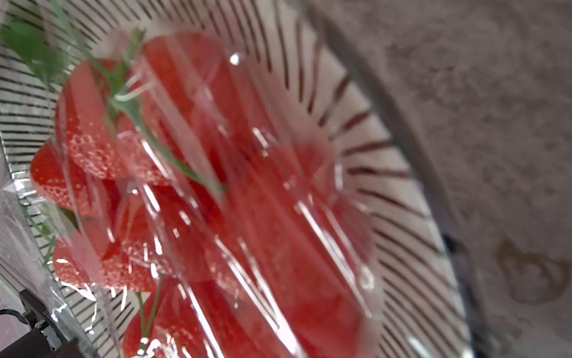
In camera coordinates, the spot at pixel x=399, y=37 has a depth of 0.081 m.
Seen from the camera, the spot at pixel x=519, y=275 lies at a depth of 0.089 m.
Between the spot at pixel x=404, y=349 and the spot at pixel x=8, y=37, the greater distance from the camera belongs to the spot at pixel x=8, y=37.
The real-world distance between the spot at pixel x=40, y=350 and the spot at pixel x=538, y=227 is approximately 0.469 m.
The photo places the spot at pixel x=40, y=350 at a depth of 0.337 m.
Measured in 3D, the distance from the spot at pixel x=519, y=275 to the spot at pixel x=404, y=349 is 0.034 m.
